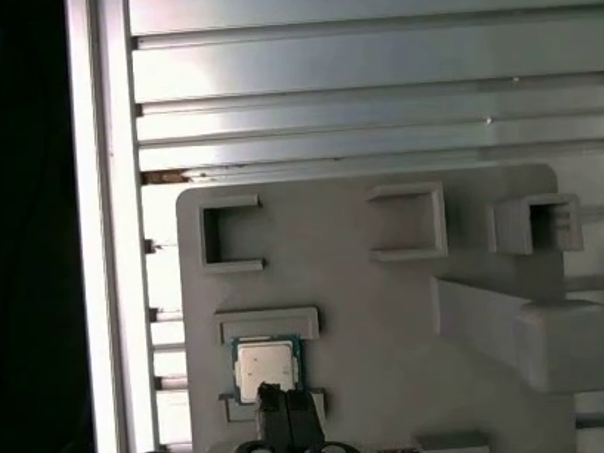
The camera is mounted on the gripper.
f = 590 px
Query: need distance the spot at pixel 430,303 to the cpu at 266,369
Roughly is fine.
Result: 4 in
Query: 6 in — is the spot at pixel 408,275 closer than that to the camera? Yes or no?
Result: no
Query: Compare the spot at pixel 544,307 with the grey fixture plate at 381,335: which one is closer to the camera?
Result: the spot at pixel 544,307
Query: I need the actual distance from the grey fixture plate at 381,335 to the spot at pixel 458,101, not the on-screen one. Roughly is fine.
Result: 6 in
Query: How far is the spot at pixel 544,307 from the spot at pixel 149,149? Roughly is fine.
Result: 9 in
